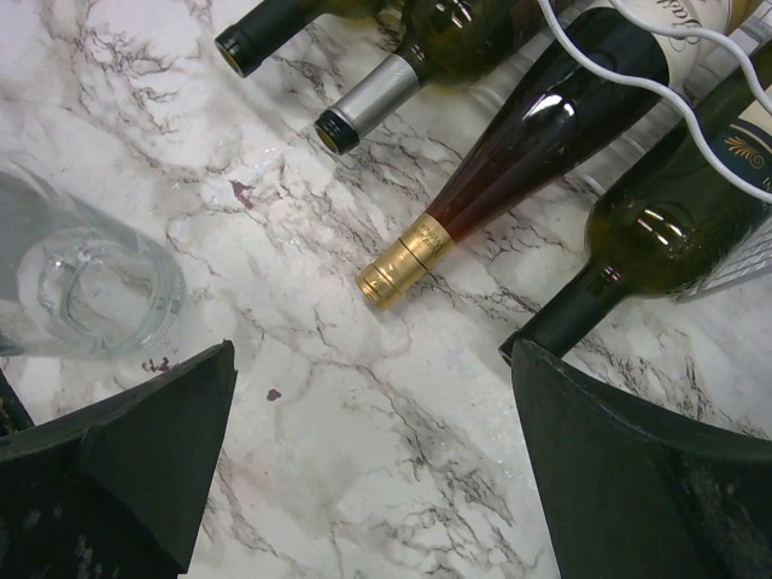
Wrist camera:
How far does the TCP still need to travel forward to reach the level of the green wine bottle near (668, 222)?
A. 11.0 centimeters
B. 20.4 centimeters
A

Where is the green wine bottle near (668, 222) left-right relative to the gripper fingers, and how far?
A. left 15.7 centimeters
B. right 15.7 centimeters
B

